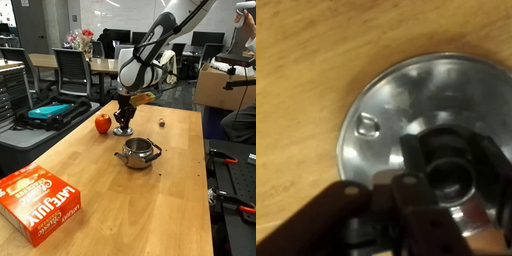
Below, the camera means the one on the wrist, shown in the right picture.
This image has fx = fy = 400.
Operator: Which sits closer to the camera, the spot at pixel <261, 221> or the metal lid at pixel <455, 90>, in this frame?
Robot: the metal lid at pixel <455, 90>
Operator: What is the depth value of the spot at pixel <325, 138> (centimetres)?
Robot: approx. 18.1 cm
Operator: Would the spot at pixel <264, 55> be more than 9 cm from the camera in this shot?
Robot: yes
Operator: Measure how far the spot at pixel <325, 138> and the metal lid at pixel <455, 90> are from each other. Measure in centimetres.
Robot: approx. 6.2 cm
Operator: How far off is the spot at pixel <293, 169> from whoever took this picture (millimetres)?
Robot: approx. 188 mm
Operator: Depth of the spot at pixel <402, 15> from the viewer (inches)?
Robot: approx. 6.2 in
